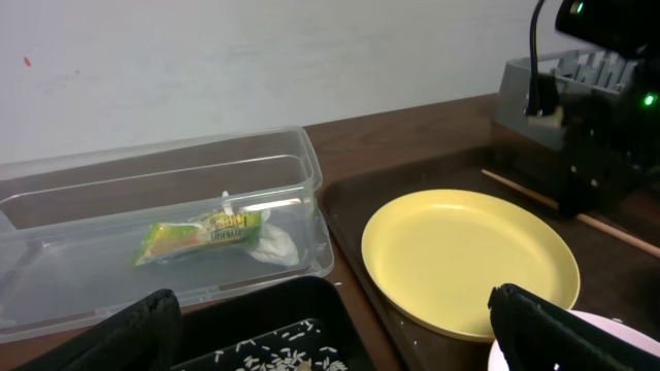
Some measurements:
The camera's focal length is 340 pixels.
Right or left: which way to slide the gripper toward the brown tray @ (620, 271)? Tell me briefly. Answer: Confirmed: right.
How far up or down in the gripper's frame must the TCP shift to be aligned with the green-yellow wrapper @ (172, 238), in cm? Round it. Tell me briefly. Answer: It's 12 centimetres down in the gripper's frame.
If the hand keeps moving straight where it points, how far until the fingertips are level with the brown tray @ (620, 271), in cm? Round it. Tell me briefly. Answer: About 16 centimetres.
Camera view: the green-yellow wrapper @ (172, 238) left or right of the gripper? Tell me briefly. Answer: Left, judging by the image.
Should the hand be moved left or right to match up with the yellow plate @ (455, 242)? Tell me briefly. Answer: Right, no doubt.
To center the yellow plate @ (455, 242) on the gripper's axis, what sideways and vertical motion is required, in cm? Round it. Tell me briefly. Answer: Move 12 centimetres right and 13 centimetres down.
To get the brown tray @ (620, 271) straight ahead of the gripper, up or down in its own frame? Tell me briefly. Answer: It's down in the gripper's frame.
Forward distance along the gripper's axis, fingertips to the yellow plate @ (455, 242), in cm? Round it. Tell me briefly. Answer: About 21 centimetres along the axis.
